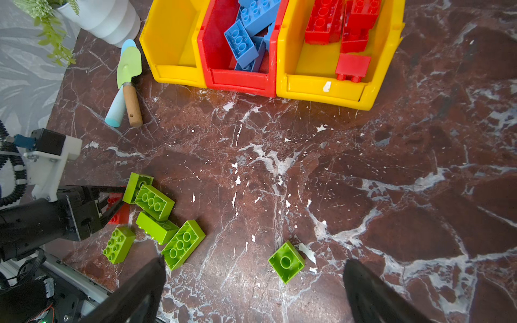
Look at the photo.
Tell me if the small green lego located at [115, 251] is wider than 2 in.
No

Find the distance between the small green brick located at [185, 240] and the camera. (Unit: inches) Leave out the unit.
10.7

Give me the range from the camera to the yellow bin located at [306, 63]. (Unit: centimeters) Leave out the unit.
28.0

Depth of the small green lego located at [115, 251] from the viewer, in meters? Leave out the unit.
0.312

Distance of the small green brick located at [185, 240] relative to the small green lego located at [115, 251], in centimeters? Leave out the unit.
14.5

